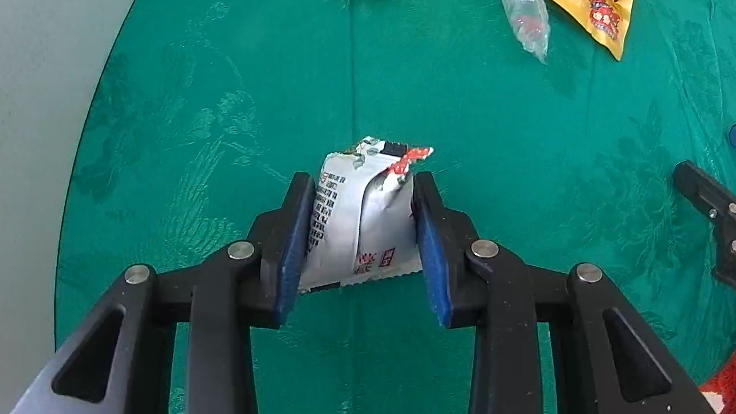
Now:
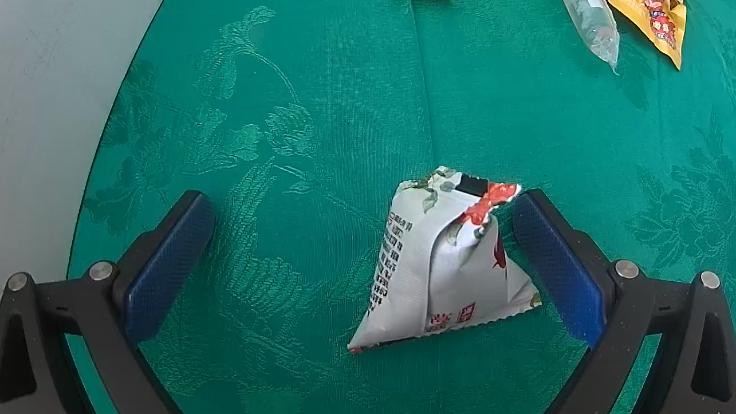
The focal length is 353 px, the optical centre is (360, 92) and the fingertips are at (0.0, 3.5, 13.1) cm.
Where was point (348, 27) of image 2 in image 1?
[291, 22]
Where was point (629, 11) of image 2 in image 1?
[566, 3]
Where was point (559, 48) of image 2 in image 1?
[488, 39]
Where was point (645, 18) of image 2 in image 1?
[585, 9]
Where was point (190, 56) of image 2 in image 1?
[158, 49]
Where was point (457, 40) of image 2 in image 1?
[388, 32]
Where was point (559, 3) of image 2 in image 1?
out of view
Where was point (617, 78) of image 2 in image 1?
[545, 68]
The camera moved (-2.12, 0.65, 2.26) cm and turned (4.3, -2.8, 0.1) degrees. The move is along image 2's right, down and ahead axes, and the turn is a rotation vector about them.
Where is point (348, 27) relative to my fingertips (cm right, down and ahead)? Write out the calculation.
Match in image 1: (291, 22)
Lens distortion: small
Corrected for the turn = (291, 22) rotated by (-4.3, 2.8, -0.1) degrees = (309, 50)
Disparity in x = 309 - 348 = -39 px
Pixels from centre = 309 - 360 = -51 px
Depth = (focal length · move right - pixels from centre · move ahead) / disparity = (353 · (-2.12) - (-51) · 2.26) / (-39) = (-748.36 - (-115.26)) / (-39) = -633.1 / (-39) = 16.2 cm
Right of the camera = (x - centre x) · depth / focal length = (348 - 360) · 16.2 / 353 = -0.6 cm
Down from the camera = (y - centre y) · depth / focal length = (27 - 92) · 16.2 / 353 = -3.0 cm
Offset = (right, down, depth) - fingertips = (-0.6, -3.0, 16.2) - (0.0, 3.5, 13.1) = (-0.6, -6.5, 3.1) cm
Between the fingers? no
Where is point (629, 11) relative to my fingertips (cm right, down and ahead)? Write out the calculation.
Match in image 1: (566, 3)
Lens distortion: too large to triangulate
Depth by eye ≈ 15.3 cm
Right of the camera ≈ 15.2 cm
Down from the camera ≈ -4.6 cm
Offset = (right, down, depth) - fingertips = (15.2, -4.6, 15.3) - (0.0, 3.5, 13.1) = (15.2, -8.1, 2.2) cm
Between the fingers? no
